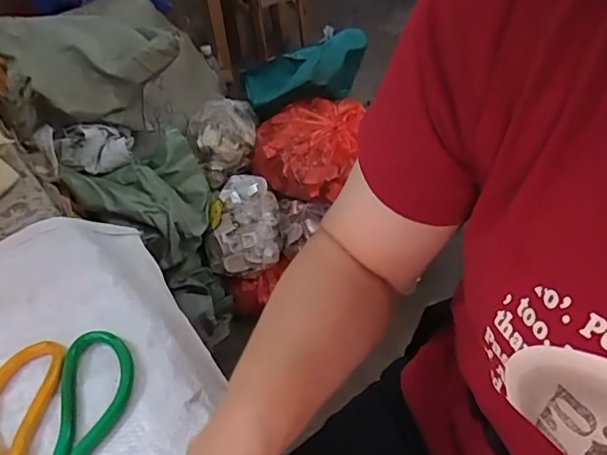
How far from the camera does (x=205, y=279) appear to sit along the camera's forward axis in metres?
1.168

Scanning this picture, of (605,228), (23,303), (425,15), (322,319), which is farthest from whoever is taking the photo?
(23,303)

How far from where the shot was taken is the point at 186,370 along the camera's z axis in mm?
383

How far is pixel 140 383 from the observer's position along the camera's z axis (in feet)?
1.192

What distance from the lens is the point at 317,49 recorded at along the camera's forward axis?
1.405m

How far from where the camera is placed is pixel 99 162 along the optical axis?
1.060 metres

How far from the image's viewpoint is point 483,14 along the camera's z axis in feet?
0.722

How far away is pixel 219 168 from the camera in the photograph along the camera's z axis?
1.250 metres

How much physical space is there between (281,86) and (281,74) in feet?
0.138

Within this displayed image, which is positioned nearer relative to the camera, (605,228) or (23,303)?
(605,228)

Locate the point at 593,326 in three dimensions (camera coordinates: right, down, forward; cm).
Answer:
(12.2, 4.2, 21.6)

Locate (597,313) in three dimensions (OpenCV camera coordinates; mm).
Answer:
(123, 36, 214)

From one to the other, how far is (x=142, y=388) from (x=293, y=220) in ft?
2.922

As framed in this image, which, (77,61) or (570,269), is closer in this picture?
(570,269)

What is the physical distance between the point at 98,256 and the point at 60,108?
70.7 centimetres

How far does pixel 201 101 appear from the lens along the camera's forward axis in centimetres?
146.2

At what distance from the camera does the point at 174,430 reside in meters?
0.335

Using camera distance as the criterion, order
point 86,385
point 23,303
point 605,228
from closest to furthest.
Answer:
point 605,228 < point 86,385 < point 23,303

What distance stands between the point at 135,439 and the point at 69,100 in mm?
903

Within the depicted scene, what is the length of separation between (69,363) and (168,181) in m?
0.821

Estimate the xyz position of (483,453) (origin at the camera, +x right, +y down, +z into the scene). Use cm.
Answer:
(12.7, 15.9, 36.0)

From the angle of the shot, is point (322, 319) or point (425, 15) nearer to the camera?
point (425, 15)

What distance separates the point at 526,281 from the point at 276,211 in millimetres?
1015
